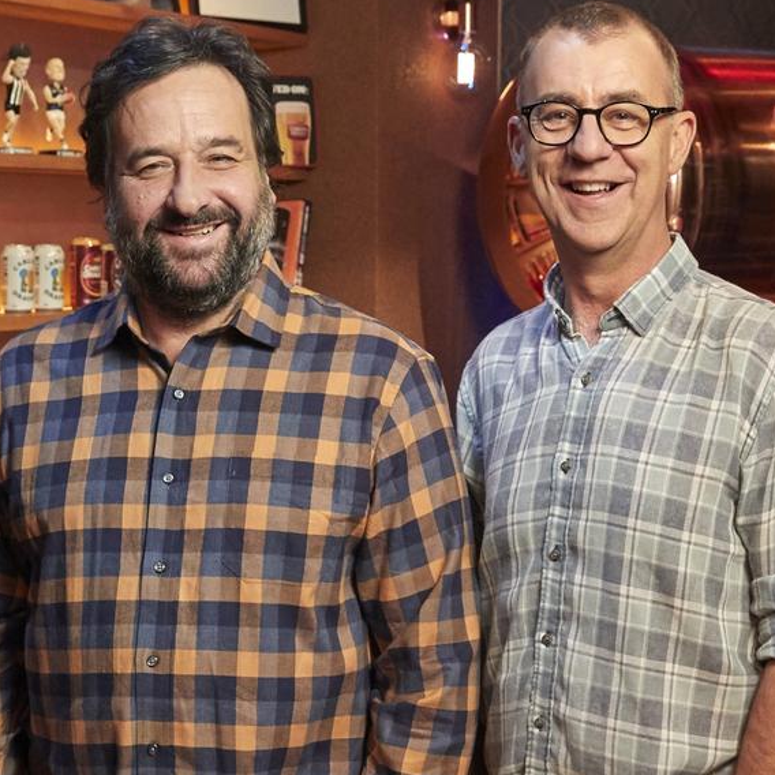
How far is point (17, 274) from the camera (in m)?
3.875
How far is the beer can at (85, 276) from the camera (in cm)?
404.7
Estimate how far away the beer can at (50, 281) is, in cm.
394.1
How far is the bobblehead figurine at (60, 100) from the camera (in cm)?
408.2
